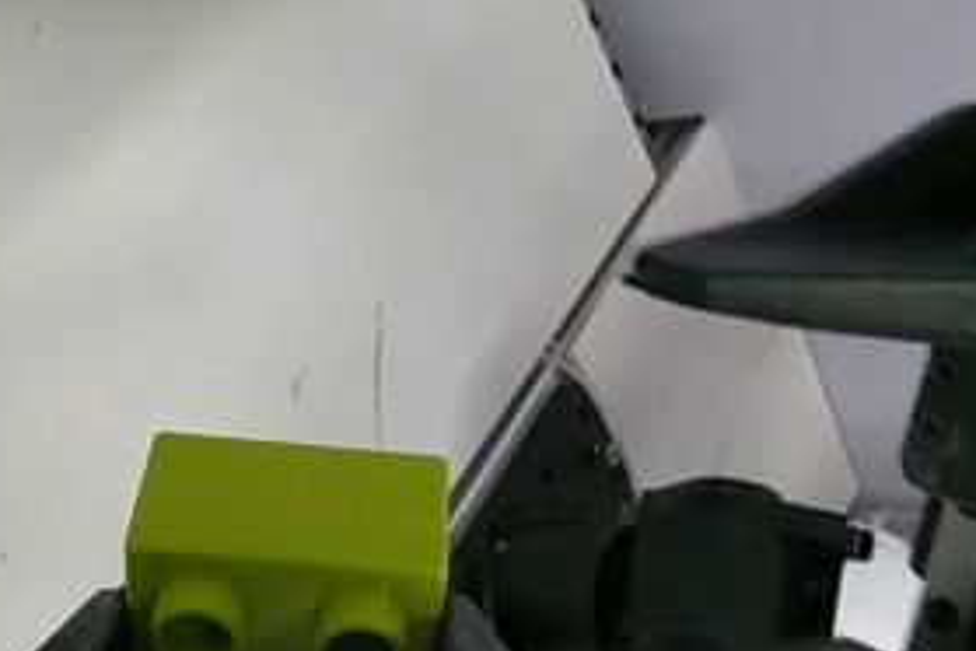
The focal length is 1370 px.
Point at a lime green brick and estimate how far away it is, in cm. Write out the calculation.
Pixel: (285, 565)
Edge pixels: (129, 600), (435, 628)
Size in pixels = sqrt((435 - 129)^2 + (628 - 600)^2) = 307 px
Physical size ≈ 3.0 cm
Distance = focal length * physical size / size in pixels = 1370 * 3.0 / 307 = 13.4 cm
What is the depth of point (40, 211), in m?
0.424
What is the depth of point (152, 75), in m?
0.457
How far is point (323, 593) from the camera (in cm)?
13.0
